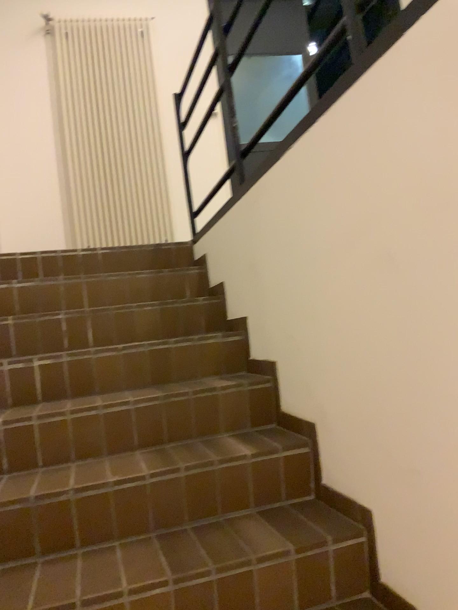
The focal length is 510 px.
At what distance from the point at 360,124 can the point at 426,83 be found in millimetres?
260

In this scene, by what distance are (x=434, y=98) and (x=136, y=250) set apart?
2.15 metres

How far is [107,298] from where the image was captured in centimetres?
251

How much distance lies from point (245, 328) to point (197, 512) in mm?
841

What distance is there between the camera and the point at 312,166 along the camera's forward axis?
1.50 m

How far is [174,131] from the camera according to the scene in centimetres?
413

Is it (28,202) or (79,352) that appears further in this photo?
(28,202)

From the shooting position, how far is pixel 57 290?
2.52 m

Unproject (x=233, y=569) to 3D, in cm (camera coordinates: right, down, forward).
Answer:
(1, 67, 125)

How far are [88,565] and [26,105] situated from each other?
375 cm

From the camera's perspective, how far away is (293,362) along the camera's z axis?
1.76 m

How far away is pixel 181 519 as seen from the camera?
4.95 feet

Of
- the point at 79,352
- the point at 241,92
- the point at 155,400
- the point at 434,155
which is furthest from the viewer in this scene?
the point at 241,92

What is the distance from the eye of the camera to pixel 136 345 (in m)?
2.09

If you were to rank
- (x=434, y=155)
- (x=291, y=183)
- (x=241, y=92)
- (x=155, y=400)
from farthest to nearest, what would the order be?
(x=241, y=92) > (x=155, y=400) > (x=291, y=183) > (x=434, y=155)

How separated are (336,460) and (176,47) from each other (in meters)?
3.79

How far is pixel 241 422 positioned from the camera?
1.88 m

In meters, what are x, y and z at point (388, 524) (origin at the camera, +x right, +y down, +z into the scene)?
(0.40, 0.56, 1.26)

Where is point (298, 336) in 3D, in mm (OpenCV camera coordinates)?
(235, 126, 1703)

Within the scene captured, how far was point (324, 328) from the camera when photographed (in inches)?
59.8

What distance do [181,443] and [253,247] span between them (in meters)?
0.82

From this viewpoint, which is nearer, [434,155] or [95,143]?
[434,155]

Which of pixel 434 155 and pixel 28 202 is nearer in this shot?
pixel 434 155
